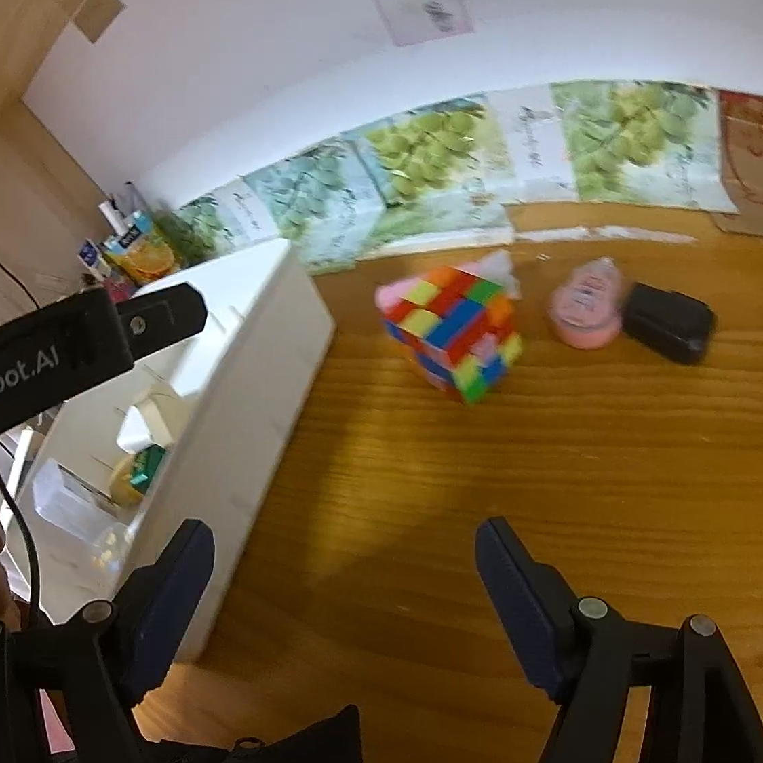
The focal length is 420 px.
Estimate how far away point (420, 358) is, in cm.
24.5
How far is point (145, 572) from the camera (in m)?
0.085
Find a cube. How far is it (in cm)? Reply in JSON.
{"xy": [450, 317], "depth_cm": 21.7}
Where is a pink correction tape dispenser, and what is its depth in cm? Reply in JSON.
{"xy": [582, 311], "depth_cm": 22.2}
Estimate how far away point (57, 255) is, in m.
0.484
